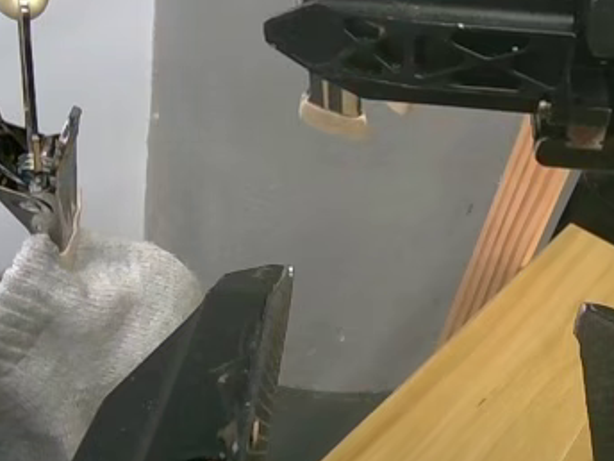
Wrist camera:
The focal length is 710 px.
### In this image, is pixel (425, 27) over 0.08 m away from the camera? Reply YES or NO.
YES.

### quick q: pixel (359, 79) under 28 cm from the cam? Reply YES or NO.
YES.

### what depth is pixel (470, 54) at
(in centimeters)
Estimated at 16.2 cm.

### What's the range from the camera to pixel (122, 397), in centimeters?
That's 7.2 cm.

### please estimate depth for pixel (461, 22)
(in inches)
The depth is 6.2 in.

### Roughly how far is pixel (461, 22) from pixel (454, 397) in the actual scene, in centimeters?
33.6 cm or so.

